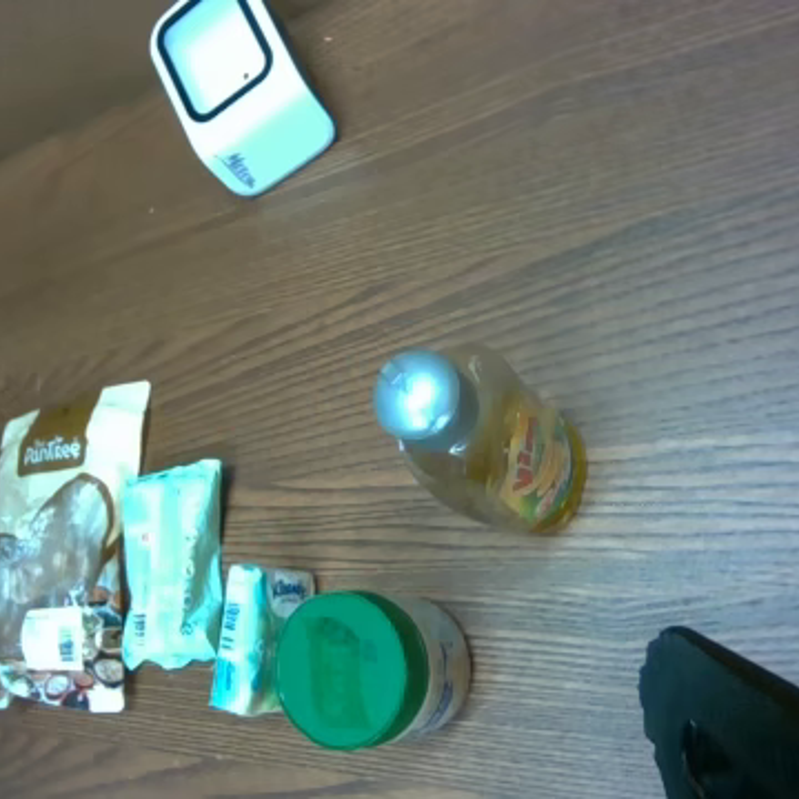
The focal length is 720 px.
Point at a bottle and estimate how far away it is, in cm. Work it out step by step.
Location: (491, 444)
Edge pixels: (431, 490), (527, 388)
Apparent span = √((527 - 431)² + (490 - 388)²) = 140 px
True span ≈ 5.3 cm
Distance from the camera = focal length × true span / apparent span = 720 × 5.3 / 140 = 27.3 cm
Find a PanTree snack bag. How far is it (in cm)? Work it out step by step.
Location: (43, 655)
Edge pixels: (33, 701), (56, 409)
Apparent span = √((56 - 33)² + (701 - 409)²) = 293 px
True span ≈ 21.0 cm
Distance from the camera = focal length × true span / apparent span = 720 × 21.0 / 293 = 51.6 cm
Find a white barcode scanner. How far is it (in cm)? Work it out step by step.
Location: (254, 118)
Edge pixels: (179, 120), (289, 56)
Apparent span = √((289 - 179)² + (120 - 56)²) = 127 px
True span ≈ 8.7 cm
Distance from the camera = focal length × true span / apparent span = 720 × 8.7 / 127 = 49.3 cm
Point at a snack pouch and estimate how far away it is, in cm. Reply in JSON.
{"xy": [169, 498], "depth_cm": 45.9}
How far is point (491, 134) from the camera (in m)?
0.442
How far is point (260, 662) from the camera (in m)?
0.375
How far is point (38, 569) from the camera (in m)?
0.503
